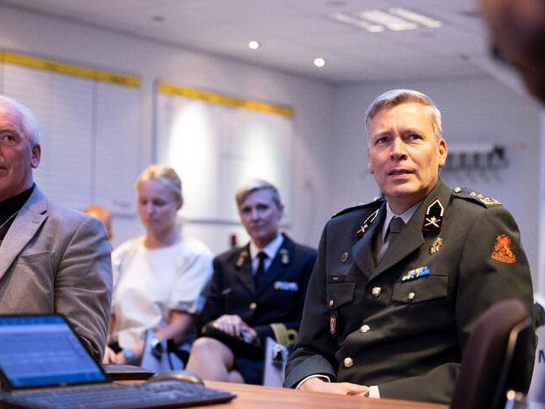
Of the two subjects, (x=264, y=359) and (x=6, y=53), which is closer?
(x=264, y=359)

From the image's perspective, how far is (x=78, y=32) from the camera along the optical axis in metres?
8.90

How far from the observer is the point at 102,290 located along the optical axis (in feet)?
9.66

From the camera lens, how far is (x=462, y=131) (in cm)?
1174

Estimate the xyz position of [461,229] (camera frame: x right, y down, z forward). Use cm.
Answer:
(49, 6, 272)

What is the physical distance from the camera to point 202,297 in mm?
5613

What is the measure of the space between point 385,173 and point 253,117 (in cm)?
820

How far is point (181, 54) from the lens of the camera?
10.0 m

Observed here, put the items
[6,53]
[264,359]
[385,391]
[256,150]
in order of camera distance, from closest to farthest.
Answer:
[385,391] < [264,359] < [6,53] < [256,150]

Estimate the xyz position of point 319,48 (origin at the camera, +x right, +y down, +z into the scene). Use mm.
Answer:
(454, -1512, 10130)

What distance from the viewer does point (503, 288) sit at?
2.59m

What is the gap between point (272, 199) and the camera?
5.71 meters

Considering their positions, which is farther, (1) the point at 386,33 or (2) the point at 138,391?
(1) the point at 386,33

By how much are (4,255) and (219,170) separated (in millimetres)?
7741

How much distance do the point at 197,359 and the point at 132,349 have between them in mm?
489

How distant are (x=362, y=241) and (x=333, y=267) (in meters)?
0.11

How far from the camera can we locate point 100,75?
359 inches

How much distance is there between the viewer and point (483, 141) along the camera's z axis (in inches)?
455

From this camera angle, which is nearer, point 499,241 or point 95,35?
point 499,241

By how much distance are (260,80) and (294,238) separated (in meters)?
1.80

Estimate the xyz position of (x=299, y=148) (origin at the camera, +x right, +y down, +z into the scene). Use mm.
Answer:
(309, -638, 11842)

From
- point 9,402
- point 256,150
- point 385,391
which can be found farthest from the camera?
point 256,150

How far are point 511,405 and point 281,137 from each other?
9706mm
